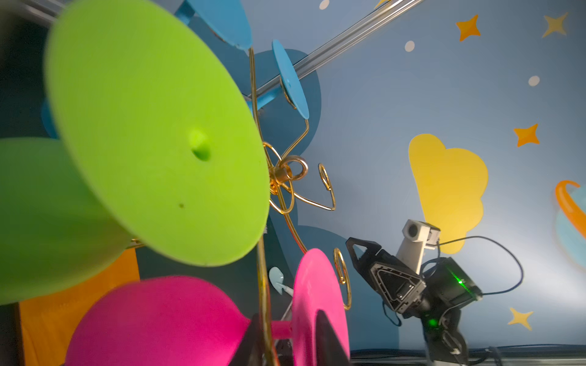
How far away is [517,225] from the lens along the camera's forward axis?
0.580m

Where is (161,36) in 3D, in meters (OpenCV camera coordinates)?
(-0.037, -0.045, 0.060)

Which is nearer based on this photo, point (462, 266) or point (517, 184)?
point (517, 184)

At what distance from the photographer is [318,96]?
0.698 meters

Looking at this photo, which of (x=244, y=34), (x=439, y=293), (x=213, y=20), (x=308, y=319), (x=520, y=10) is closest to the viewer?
(x=308, y=319)

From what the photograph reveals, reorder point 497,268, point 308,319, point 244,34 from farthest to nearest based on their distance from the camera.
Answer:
point 497,268
point 244,34
point 308,319

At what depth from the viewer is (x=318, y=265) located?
113 millimetres

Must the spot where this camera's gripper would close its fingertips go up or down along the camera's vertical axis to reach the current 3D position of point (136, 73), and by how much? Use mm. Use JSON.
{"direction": "up", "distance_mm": 80}

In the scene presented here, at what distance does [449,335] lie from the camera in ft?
1.199

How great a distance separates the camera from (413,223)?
0.361m

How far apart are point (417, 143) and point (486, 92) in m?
0.191

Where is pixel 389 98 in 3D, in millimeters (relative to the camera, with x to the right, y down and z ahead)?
(308, -288, 628)

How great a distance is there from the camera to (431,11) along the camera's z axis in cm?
55.7

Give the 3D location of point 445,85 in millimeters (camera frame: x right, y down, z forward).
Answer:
(440, -300, 578)

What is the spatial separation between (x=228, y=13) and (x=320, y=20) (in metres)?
0.521

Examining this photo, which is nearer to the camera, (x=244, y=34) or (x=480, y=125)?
(x=244, y=34)

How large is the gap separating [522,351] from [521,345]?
0.018m

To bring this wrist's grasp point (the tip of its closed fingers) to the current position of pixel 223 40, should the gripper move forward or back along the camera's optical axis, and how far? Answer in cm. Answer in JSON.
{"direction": "forward", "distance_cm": 2.7}

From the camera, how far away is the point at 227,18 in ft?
0.421

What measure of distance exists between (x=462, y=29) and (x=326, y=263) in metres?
0.758

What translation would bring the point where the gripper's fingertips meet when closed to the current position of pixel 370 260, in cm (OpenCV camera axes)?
(14.9, 5.5, 28.3)

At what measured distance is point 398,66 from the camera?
0.604 m

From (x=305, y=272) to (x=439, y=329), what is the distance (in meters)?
0.422

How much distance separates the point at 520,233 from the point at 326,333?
81.9 cm

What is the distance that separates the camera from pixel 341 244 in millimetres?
763

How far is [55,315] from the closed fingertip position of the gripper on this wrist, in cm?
31.3

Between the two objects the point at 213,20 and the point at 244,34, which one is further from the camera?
the point at 244,34
